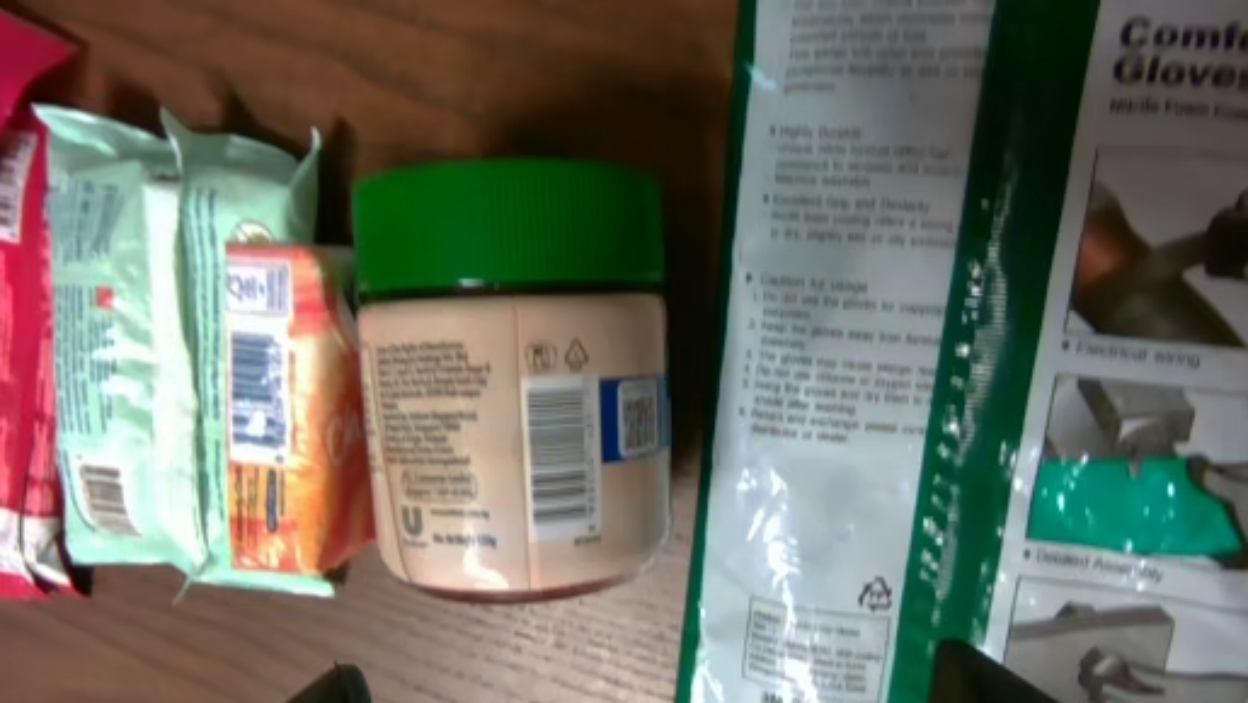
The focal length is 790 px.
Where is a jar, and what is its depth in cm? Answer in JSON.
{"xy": [510, 246], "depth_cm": 14.4}
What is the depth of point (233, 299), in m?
0.169
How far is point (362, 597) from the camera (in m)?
0.236
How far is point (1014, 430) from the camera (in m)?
0.174
